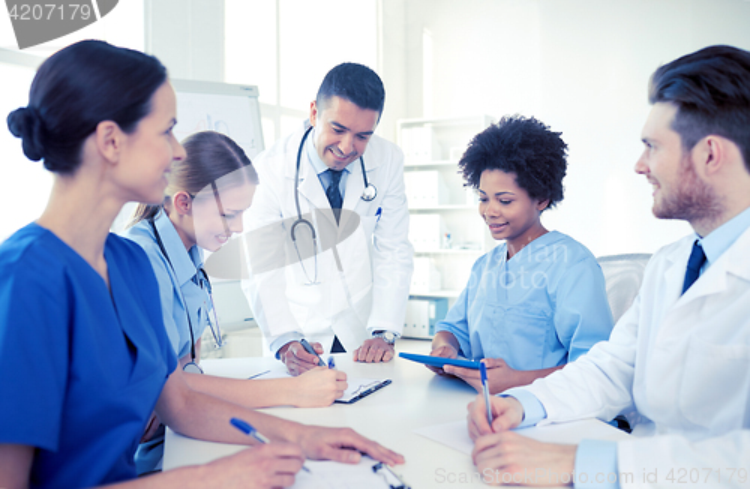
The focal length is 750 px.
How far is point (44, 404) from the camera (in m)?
0.953
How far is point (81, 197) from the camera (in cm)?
106.1
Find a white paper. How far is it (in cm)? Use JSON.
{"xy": [534, 432], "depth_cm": 120.1}
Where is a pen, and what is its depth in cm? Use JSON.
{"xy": [254, 434], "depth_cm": 104.8}
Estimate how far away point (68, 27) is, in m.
2.418
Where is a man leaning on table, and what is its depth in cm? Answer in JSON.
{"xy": [342, 222], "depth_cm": 213.5}
